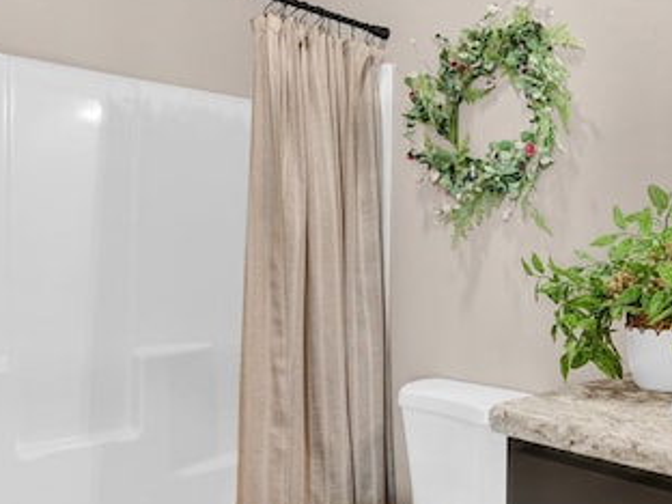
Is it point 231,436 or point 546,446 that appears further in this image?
point 231,436

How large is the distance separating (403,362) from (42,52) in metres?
1.57

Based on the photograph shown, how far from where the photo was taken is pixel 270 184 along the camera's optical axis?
1.93m

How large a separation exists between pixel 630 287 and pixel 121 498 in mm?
1919

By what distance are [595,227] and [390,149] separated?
0.84 m

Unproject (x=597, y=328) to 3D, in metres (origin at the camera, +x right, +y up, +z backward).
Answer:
(0.51, -0.15, -1.23)

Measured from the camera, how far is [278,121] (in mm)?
1922

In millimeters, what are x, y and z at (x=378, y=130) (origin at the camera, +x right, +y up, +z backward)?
(146, 391, -2177)

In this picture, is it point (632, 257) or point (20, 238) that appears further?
point (20, 238)

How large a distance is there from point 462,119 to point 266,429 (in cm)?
104

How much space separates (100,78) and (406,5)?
1046 millimetres

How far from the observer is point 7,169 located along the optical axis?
228cm

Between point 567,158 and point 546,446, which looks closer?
point 546,446

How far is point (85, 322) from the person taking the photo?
2383 mm

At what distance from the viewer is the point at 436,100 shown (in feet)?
6.49

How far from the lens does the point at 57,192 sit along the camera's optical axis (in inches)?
92.3

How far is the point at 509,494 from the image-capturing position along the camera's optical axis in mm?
1054

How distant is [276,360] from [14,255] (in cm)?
95

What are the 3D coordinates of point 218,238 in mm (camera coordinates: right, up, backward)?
(-424, 50, -2646)

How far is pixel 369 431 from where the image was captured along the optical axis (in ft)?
6.64

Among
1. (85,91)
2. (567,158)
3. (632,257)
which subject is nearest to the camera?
(632,257)

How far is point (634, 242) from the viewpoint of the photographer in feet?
4.11

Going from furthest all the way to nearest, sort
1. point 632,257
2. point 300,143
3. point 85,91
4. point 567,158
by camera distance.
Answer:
point 85,91
point 300,143
point 567,158
point 632,257
